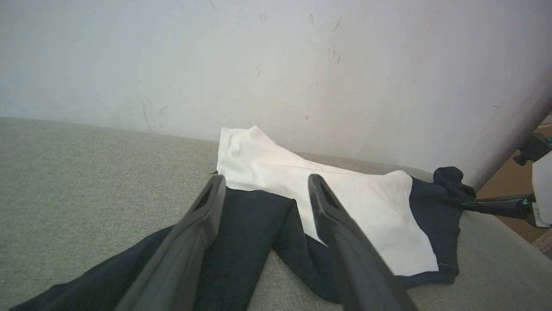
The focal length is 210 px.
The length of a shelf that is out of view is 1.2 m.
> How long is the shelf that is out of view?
The shelf is 1.2 m long.
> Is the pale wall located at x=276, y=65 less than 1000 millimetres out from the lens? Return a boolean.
True
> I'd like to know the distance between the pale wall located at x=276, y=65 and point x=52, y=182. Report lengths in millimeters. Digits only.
424
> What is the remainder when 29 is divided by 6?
Five
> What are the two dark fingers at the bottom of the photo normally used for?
Gripping and picking things up
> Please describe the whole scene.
A black and white piece of fabric lies on a grey surface in front of a pale wall. Two dark gripper fingers reach in from the bottom, and part of another device reaches in from the right, close to the end of the fabric.
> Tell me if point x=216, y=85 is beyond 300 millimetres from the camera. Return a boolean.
True
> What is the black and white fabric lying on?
The fabric is lying on a grey surface.
